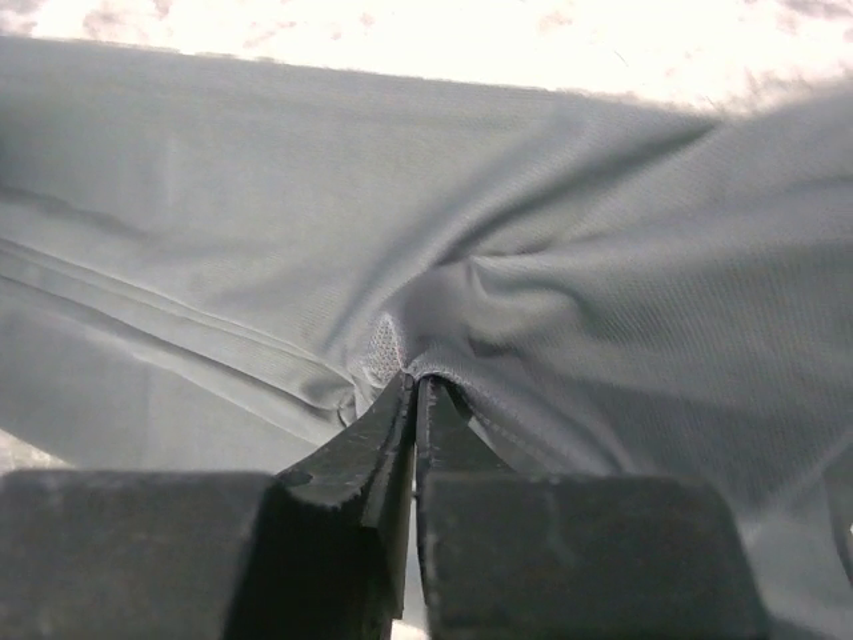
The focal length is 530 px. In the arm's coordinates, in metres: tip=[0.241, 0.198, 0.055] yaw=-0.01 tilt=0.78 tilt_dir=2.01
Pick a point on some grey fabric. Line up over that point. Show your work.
Grey fabric: pixel (560, 267)
Going straight down, the gripper lands at: (455, 358)
Error right in the image ~ 0.031 m
Error up in the image ~ 0.030 m
Image right, in the arm's axes = (cos(yaw), sin(yaw)) = (cos(-0.01), sin(-0.01)) = (1.000, -0.010)
Image up, in the arm's axes = (-sin(yaw), cos(yaw)) = (0.010, 1.000)
Move = error right * image right + error up * image up = 0.031 * (1.000, -0.010) + 0.030 * (0.010, 1.000) = (0.031, 0.030) m
Goal = tip + move = (0.241, 0.198) + (0.031, 0.030) = (0.272, 0.228) m
Distance to move = sqrt(0.031**2 + 0.030**2) = 0.043 m
Lined up already (within 0.02 m)? 0.043 >= 0.02, so no
